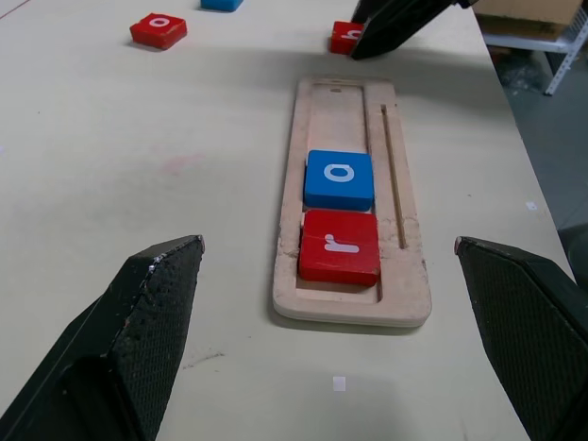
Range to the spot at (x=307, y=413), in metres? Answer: approx. 0.126 m
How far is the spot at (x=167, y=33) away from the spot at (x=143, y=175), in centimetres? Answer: approx. 14.0 cm
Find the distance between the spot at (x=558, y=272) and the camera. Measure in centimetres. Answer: approx. 7.2 cm
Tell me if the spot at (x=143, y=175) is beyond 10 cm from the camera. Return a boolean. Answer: true
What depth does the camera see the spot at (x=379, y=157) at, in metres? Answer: approx. 0.201 m
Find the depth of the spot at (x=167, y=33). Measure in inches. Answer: approx. 10.9 in
